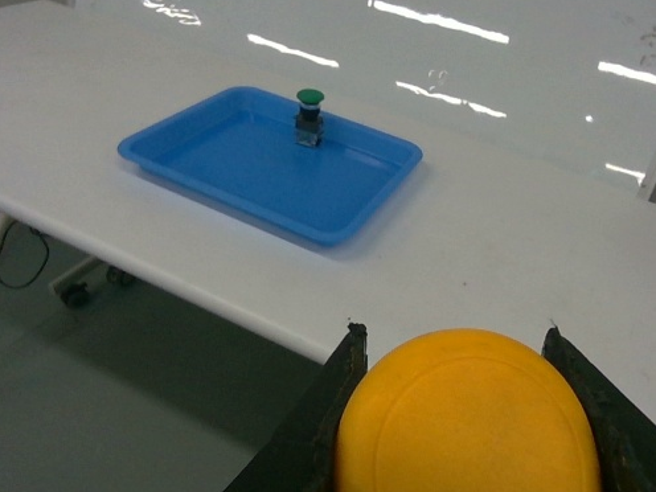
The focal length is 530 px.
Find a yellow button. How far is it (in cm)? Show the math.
Location: (466, 437)
Endpoints: (339, 432), (590, 432)
Size in the image = 590 - 339 = 251 px
True size: about 3.5 cm
Depth = focal length * true size / size in the image = 530 * 3.5 / 251 = 7.4 cm
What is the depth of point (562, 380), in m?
0.081
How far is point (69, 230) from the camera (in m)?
0.567
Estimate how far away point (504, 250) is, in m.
0.652
